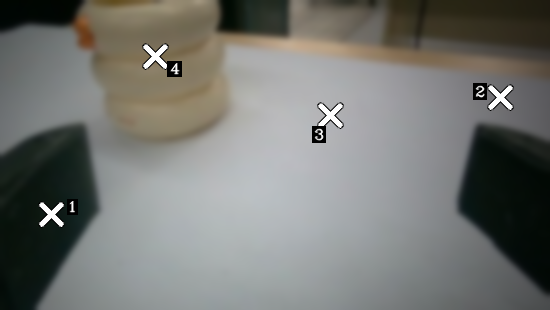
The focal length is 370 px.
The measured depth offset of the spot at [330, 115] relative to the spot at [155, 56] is 5.5 cm.
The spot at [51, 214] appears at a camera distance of 7.2 cm.
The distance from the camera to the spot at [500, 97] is 30.3 cm.
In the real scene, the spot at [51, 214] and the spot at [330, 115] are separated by 24.6 cm, point to point.
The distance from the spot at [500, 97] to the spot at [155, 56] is 26.8 cm.
